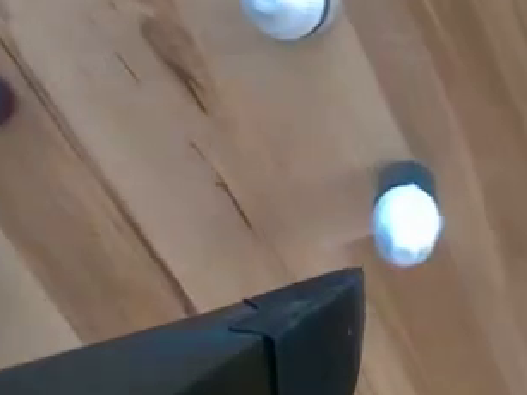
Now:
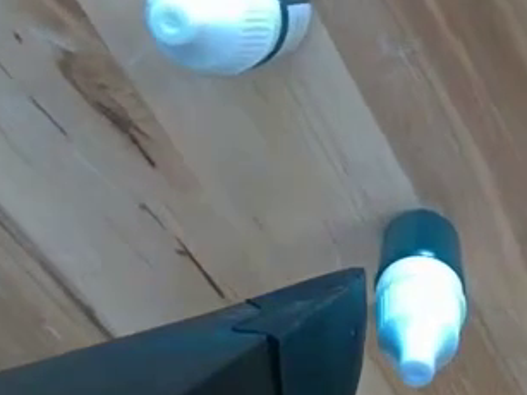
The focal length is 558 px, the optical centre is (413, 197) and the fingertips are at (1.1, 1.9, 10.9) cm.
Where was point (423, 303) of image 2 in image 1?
[409, 217]
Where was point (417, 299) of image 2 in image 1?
[407, 210]
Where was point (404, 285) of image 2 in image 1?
[397, 202]
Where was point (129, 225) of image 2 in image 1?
[179, 159]
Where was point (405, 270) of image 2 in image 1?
[397, 194]
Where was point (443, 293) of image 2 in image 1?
[426, 214]
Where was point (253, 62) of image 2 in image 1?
[305, 32]
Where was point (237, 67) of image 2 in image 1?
[296, 34]
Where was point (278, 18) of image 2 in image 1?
[323, 4]
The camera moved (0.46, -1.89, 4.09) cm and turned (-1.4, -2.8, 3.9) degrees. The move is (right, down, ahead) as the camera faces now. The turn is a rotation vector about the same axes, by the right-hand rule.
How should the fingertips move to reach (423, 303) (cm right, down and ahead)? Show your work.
In image 1: (409, 217)
Lens distortion: small
Corrected for the turn = (409, 217) rotated by (1.4, 2.8, -3.9) degrees = (437, 203)
Disparity in y = 203 - 303 = -100 px
Pixels from centre = 203 - 197 = 6 px
Depth = (focal length * move down - pixels from centre * move ahead) / disparity = (558 * (-1.89) - 6 * 4.09) / (-100) = (-1054.62 - 24.54) / (-100) = -1079.16 / (-100) = 10.8 cm
Right of the camera = (x - centre x) * depth / focal length = (423 - 413) * 10.8 / 558 = 0.2 cm
Down from the camera = (y - centre y) * depth / focal length = (303 - 197) * 10.8 / 558 = 2.1 cm
From the fingertips = (right, down, depth) - fingertips = (0.2, 2.1, 10.8) - (1.1, 1.9, 10.9) = (-0.9, 0.2, -0.1) cm
Is that point where the fingertips would close? yes
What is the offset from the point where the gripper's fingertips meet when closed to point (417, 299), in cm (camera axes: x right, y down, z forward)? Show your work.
In image 1: (407, 210)
Lens distortion: small
Corrected for the turn = (407, 210) rotated by (1.4, 2.8, -3.9) degrees = (435, 196)
Disparity in y = 196 - 299 = -103 px
Pixels from centre = 196 - 197 = -1 px
Depth = (focal length * move down - pixels from centre * move ahead) / disparity = (558 * (-1.89) - (-1) * 4.09) / (-103) = (-1054.62 - (-4.09)) / (-103) = -1050.53 / (-103) = 10.2 cm
Right of the camera = (x - centre x) * depth / focal length = (417 - 413) * 10.2 / 558 = 0.1 cm
Down from the camera = (y - centre y) * depth / focal length = (299 - 197) * 10.2 / 558 = 1.9 cm
From the fingertips = (right, down, depth) - fingertips = (0.1, 1.9, 10.2) - (1.1, 1.9, 10.9) = (-1.0, 0.0, -0.7) cm
Is that point where the fingertips would close? yes
